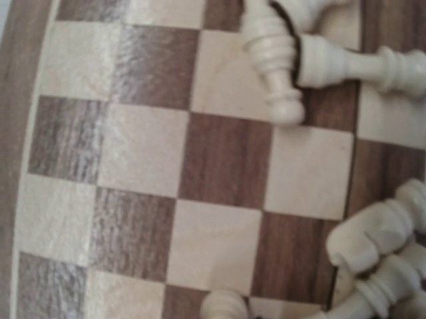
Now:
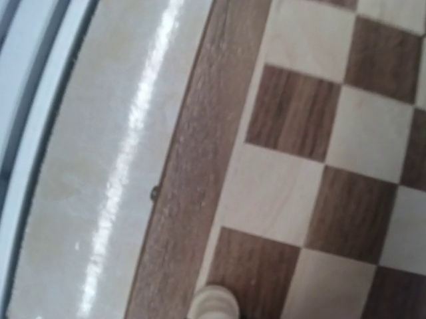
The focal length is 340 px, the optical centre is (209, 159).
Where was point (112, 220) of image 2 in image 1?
out of view
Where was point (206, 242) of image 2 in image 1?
[11, 266]
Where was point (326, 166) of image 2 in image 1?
[98, 188]
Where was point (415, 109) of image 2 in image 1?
[192, 113]
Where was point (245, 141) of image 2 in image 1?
[28, 172]
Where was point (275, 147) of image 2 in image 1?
[52, 174]
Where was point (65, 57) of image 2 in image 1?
out of view
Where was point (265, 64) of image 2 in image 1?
[40, 95]
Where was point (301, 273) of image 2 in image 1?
[91, 292]
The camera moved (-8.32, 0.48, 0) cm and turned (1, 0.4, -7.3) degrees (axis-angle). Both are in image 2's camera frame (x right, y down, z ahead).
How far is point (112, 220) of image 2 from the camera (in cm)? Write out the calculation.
In image 1: out of view, so can't triangulate
Depth by eye ≈ 14.6 cm
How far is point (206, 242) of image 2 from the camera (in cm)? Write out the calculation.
In image 1: (11, 266)
Lens distortion: too large to triangulate
Depth by eye ≈ 11.9 cm
